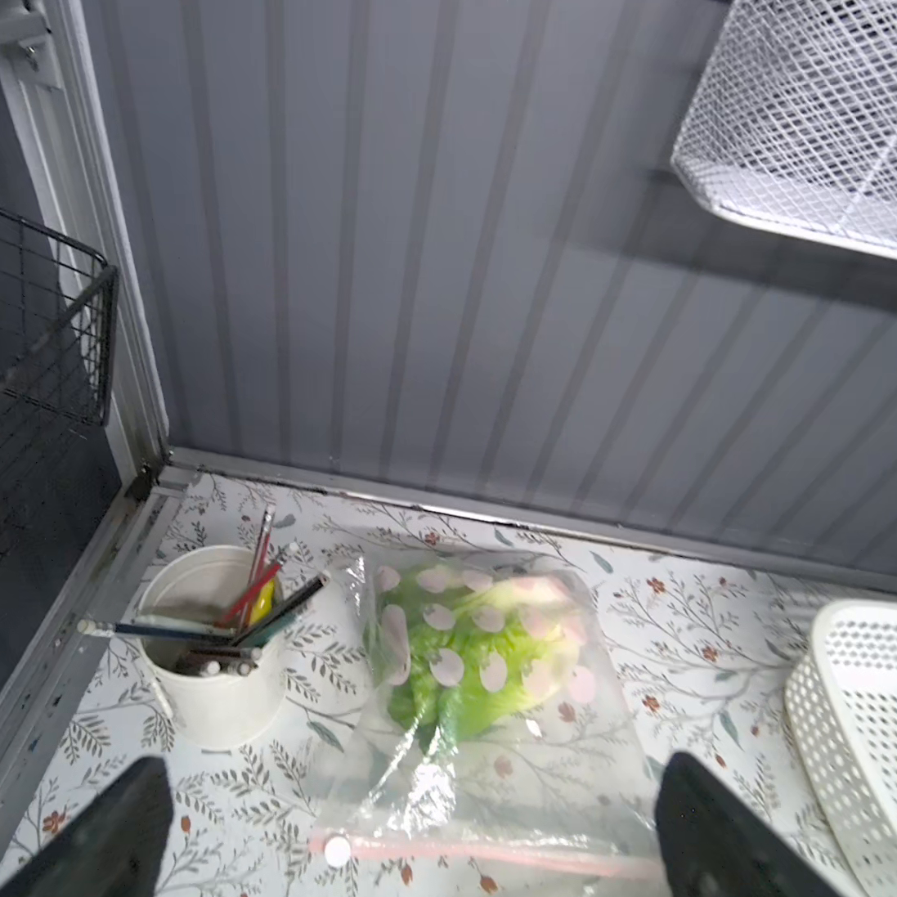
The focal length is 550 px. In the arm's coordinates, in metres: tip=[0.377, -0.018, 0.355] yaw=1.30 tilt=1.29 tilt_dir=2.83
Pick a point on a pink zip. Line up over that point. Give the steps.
Pink zip: at (477, 850)
Going straight down, the gripper lands: below the image
Gap right in the image: about 0.089 m
Gap up in the image: about 0.072 m
Image right, in the arm's axes = (cos(yaw), sin(yaw)) = (cos(1.30), sin(1.30)) = (0.267, 0.964)
Image up, in the arm's axes = (-sin(yaw), cos(yaw)) = (-0.964, 0.267)
Move = gap right * image right + gap up * image up = 0.089 * (0.267, 0.964) + 0.072 * (-0.964, 0.267) = (-0.046, 0.105) m
Target = tip + move = (0.377, -0.018) + (-0.046, 0.105) = (0.331, 0.087) m
Length of the move = sqrt((-0.046)^2 + 0.105^2) = 0.115 m
Already lined up (within 0.02 m)? 0.115 >= 0.02, so no
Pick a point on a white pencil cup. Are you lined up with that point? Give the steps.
White pencil cup: at (212, 686)
Going straight down, the gripper lands: below the image
Gap right in the image: about -0.092 m
Gap up in the image: about 0.128 m
Image right, in the arm's axes = (cos(yaw), sin(yaw)) = (cos(1.30), sin(1.30)) = (0.267, 0.964)
Image up, in the arm's axes = (-sin(yaw), cos(yaw)) = (-0.964, 0.267)
Move = gap right * image right + gap up * image up = -0.092 * (0.267, 0.964) + 0.128 * (-0.964, 0.267) = (-0.148, -0.055) m
Target = tip + move = (0.377, -0.018) + (-0.148, -0.055) = (0.229, -0.073) m
Length of the move = sqrt((-0.148)^2 + (-0.055)^2) = 0.158 m
Lined up (within 0.02 m)? 0.158 >= 0.02, so no
